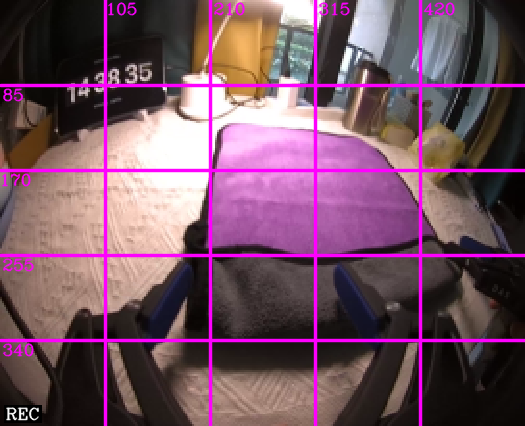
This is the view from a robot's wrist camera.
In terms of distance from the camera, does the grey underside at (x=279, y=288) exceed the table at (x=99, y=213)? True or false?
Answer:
false
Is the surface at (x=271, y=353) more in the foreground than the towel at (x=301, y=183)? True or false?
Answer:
true
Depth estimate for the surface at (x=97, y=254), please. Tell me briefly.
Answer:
Close to 12.9 cm.
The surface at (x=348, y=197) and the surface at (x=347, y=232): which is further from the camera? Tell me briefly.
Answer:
The surface at (x=348, y=197) is more distant.
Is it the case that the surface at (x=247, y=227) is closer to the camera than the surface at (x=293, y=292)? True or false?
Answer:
false
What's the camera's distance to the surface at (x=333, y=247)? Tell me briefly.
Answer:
16.8 cm from the camera.
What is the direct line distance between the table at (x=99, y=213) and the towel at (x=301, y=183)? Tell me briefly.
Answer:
Just about 22.3 cm.
